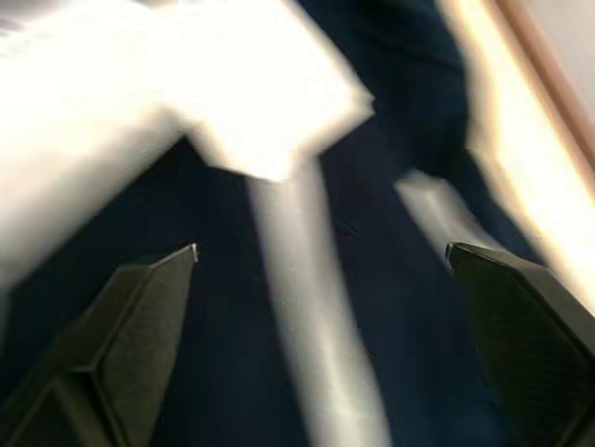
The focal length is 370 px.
Is pixel <166, 289> less than 16 cm away from where the picture was taken? Write 1 for yes and 0 for no.
Answer: 1
Is pixel <304, 299> less than 6.4 cm away from where the picture was taken? Write 1 for yes and 0 for no.
Answer: 0
Is pixel <509, 408> less than 5 cm away from where the picture was taken? Write 1 for yes and 0 for no.
Answer: 0
Is pixel <150, 271> less than 5 cm away from where the picture was taken? Write 1 for yes and 0 for no.
Answer: 0
